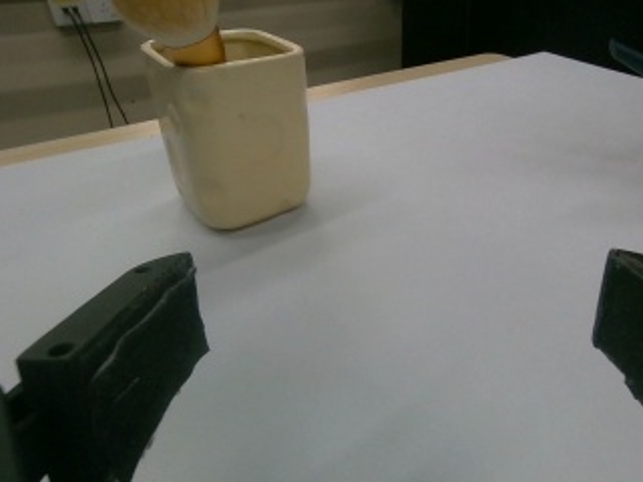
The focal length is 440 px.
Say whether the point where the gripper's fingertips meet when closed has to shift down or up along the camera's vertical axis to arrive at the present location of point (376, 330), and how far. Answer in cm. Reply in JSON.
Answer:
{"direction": "down", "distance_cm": 3.9}

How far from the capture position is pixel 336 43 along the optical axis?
1744 millimetres

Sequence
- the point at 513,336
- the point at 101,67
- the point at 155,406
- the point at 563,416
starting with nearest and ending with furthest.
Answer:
the point at 155,406, the point at 563,416, the point at 513,336, the point at 101,67

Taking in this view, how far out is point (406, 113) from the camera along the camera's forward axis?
46.8 centimetres

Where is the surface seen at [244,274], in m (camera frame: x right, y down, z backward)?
(-0.046, 0.020, -0.267)

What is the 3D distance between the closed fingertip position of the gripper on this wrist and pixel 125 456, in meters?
0.070

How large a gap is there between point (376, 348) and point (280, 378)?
0.162ft

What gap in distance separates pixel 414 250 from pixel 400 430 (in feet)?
0.412

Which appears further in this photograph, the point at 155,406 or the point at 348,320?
the point at 348,320

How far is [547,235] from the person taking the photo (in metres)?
0.286

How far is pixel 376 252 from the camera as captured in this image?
0.913ft

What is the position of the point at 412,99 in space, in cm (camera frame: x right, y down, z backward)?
(10.7, -16.6, -50.2)

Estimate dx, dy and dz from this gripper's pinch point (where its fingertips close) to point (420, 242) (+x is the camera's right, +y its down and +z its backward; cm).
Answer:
(4.8, -0.7, -17.3)

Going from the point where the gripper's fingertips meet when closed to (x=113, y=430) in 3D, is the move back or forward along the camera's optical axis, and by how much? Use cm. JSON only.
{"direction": "back", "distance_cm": 4.6}

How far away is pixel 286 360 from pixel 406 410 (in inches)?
2.45

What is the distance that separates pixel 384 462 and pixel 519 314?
0.369 ft

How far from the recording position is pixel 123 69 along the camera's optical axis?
1344 mm

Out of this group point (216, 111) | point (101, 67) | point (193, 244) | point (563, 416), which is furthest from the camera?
point (101, 67)

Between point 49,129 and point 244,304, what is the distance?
4.409 feet

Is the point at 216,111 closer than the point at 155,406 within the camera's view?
No

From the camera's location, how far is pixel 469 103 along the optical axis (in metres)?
0.491

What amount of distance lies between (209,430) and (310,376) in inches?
1.92

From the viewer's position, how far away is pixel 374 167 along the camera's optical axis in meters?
0.372

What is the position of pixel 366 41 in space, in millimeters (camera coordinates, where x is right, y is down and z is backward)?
(193, -843, -1821)

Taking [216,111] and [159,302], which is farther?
[216,111]

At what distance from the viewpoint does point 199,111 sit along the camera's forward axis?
244 millimetres

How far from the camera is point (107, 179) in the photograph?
366mm
